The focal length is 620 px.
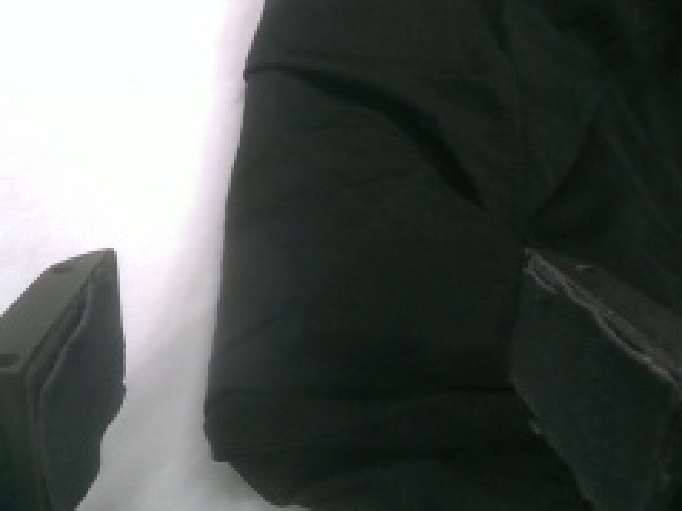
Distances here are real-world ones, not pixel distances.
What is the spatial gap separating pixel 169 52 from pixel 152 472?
0.120 metres

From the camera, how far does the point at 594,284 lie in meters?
0.090

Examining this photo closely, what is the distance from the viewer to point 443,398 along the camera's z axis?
120 mm

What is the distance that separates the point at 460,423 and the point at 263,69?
0.111 metres

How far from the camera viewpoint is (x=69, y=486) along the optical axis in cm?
7.0

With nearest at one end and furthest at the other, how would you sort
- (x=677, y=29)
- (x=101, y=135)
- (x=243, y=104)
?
1. (x=101, y=135)
2. (x=243, y=104)
3. (x=677, y=29)

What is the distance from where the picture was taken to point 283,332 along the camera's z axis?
11.4 centimetres

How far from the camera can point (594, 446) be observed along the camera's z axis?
0.080 m

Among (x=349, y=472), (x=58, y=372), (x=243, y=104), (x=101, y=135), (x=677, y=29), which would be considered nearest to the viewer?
(x=58, y=372)

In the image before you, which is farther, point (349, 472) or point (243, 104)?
point (243, 104)

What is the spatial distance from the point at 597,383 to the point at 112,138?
5.00 inches

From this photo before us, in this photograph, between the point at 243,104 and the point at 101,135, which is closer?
the point at 101,135

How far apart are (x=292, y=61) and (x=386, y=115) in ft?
0.100

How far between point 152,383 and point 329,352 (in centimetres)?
4.2

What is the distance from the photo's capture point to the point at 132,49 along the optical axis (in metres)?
0.173

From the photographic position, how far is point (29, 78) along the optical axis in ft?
0.510

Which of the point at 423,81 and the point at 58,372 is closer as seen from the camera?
the point at 58,372

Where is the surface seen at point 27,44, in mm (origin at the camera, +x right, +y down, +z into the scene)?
(-86, -59, 160)

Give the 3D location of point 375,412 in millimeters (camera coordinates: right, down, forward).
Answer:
(6, 28, 112)

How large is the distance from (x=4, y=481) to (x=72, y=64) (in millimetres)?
133

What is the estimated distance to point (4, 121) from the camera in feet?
0.479

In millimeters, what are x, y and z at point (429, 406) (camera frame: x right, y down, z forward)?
(16, 28, 117)

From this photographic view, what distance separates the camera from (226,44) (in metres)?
0.189
